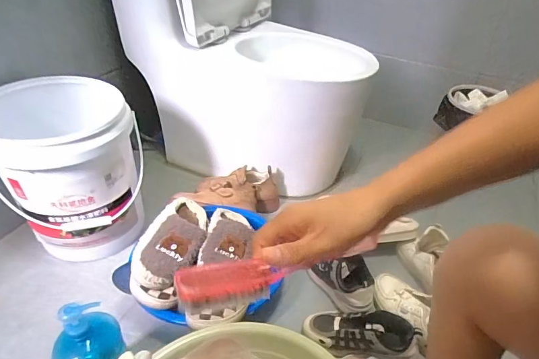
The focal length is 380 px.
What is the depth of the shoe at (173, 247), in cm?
81.1
